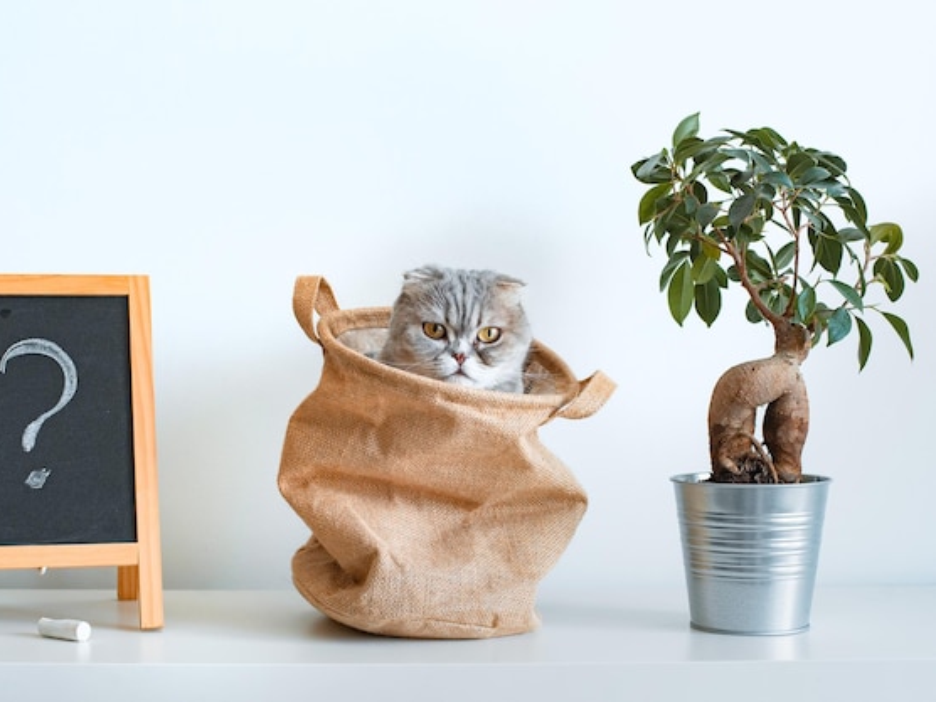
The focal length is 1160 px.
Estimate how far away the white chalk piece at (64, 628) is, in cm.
125.2
